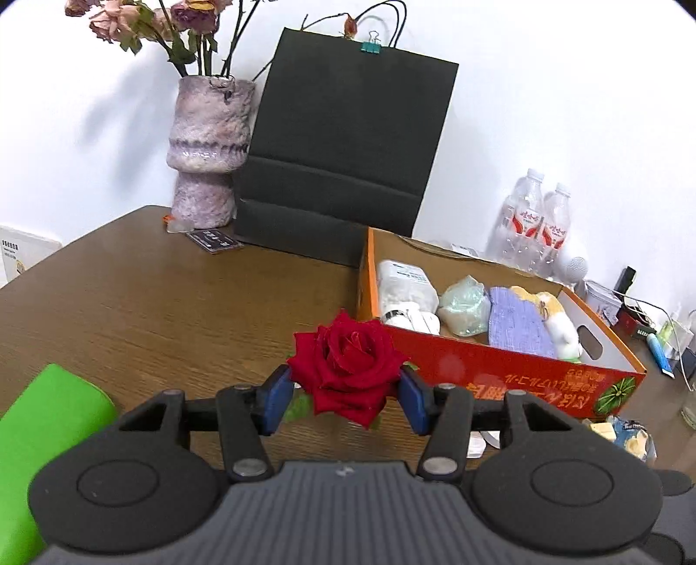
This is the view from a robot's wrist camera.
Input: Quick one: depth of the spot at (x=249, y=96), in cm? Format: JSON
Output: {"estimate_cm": 39.6}
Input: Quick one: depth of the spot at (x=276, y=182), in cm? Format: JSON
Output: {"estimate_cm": 42.2}
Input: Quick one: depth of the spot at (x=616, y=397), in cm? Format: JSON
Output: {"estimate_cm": 24.9}
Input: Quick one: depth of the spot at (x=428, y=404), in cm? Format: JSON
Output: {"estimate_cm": 10.4}
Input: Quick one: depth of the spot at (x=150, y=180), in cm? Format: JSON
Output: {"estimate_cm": 52.8}
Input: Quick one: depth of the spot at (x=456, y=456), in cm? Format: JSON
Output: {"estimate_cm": 6.4}
